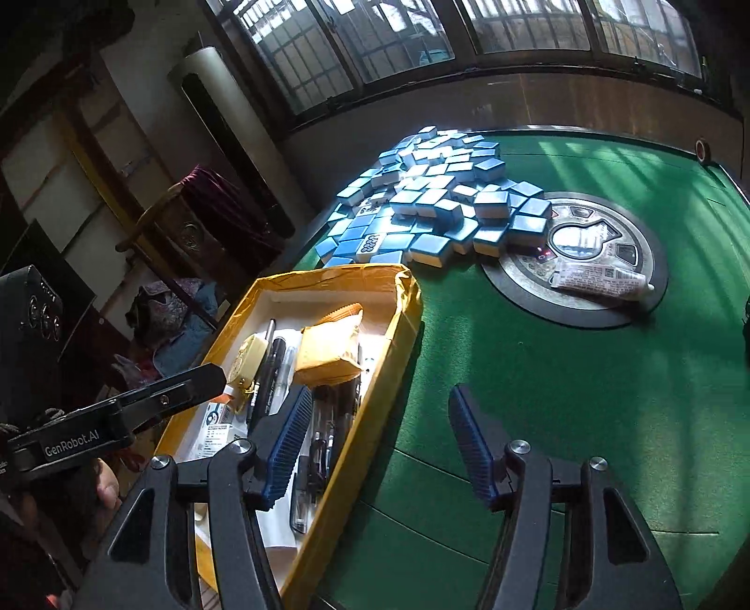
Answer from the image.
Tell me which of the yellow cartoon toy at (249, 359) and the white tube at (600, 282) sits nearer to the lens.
the white tube
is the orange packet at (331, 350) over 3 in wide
no
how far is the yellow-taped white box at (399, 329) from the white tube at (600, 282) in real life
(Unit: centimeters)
19.1 cm
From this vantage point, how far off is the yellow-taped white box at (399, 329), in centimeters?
21.8 cm
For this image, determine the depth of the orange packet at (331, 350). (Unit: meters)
0.227 m
